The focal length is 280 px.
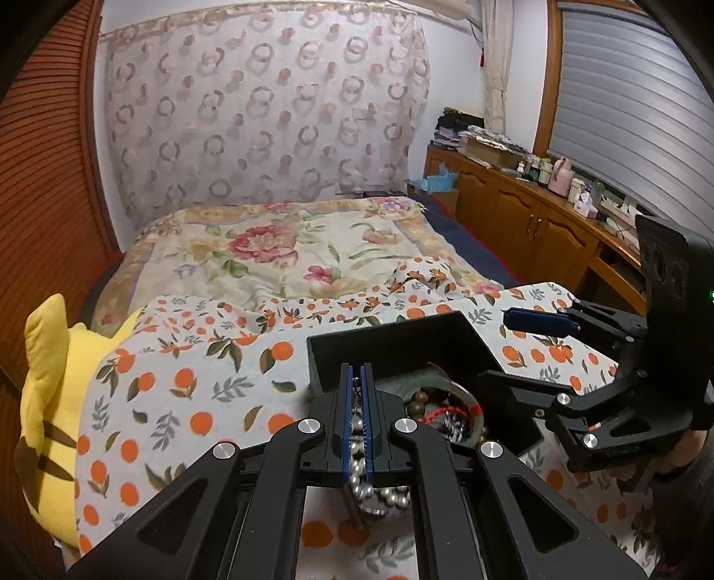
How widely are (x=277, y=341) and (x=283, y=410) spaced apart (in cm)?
7.3

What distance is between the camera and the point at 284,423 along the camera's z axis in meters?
0.191

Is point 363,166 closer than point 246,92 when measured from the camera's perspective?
No

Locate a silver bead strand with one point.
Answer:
(392,497)

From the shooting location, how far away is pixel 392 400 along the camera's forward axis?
0.094 metres

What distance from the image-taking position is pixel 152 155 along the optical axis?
124.7 cm

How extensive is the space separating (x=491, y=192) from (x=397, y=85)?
3.354ft

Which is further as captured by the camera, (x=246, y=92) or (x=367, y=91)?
(x=367, y=91)

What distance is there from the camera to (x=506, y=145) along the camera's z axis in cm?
129.9

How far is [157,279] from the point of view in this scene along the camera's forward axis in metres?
0.669

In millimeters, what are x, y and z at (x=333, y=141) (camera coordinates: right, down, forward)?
(-163, -1145, 1694)

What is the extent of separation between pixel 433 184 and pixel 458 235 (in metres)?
0.779

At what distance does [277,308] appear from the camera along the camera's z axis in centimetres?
63.8

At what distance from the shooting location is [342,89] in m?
1.447

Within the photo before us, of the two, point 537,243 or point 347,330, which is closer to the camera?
point 347,330

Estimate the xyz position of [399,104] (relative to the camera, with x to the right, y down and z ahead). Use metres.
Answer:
(0.313, -1.452, 1.595)

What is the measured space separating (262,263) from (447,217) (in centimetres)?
88.9

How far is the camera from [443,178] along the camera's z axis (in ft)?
5.477
